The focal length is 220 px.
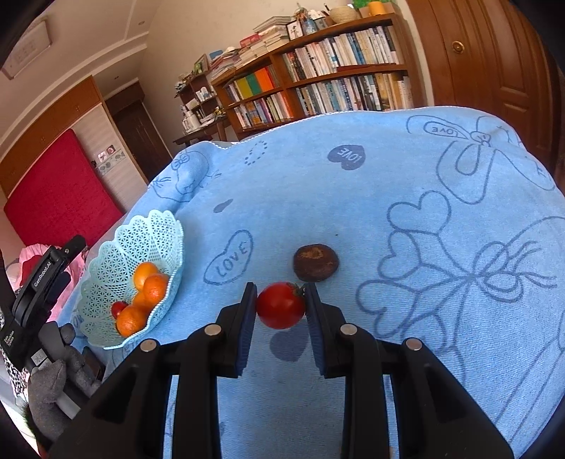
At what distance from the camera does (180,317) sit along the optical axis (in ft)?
0.70

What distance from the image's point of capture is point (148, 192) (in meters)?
0.39

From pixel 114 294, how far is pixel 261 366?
0.27 m

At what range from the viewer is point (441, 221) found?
173 millimetres

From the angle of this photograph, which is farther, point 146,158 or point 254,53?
point 146,158

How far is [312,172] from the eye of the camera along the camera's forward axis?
318 mm

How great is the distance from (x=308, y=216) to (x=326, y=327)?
180mm

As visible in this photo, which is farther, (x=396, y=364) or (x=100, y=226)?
(x=100, y=226)

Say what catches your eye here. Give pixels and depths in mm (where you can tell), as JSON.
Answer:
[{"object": "basket", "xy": [105, 282], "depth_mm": 263}, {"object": "grey soft toy", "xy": [49, 388]}, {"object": "towel", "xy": [388, 184], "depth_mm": 237}]

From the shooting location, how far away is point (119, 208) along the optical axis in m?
2.79

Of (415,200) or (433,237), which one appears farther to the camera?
(415,200)

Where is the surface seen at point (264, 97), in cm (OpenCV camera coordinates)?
(-12.5, -103.8, 144.1)

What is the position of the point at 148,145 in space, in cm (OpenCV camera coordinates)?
(-326.1, -216.3, 433.6)

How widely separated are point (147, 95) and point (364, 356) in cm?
555.4

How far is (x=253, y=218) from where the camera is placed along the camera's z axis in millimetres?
290

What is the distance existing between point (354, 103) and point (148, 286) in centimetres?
127.4

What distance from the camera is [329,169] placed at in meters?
0.31

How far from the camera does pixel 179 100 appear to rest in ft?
8.96
